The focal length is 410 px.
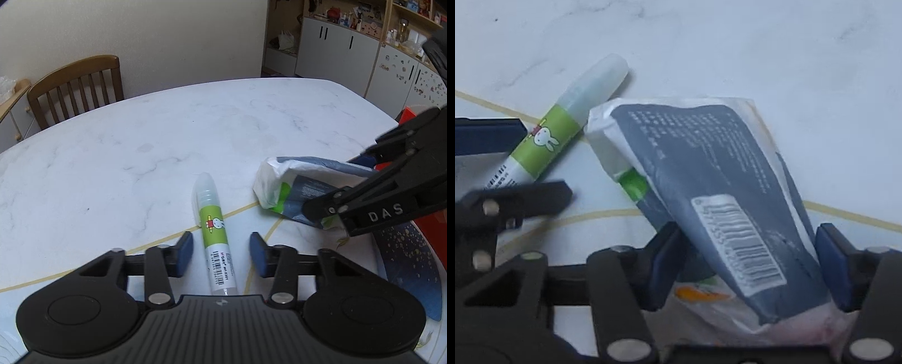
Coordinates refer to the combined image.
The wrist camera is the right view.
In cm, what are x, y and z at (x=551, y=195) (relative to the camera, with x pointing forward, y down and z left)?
(18.3, 0.7, 5.8)

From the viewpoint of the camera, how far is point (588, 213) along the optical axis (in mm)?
193

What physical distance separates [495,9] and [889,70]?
276mm

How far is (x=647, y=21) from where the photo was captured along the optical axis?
0.24 m

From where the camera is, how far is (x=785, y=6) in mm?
230

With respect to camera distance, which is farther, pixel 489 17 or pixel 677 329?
pixel 489 17

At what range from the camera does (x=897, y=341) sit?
2.21 inches

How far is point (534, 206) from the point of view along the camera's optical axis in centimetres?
17.4

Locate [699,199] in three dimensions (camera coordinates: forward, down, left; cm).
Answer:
(10.9, 0.5, -0.5)

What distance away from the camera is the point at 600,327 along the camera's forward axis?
0.221 ft

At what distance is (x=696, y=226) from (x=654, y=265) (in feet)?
0.05

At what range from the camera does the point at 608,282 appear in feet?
0.28

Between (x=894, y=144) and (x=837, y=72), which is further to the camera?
(x=837, y=72)

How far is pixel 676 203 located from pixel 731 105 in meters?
0.05

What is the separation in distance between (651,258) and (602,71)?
0.438 ft

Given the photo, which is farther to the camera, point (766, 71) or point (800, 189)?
point (766, 71)

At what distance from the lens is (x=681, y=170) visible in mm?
114
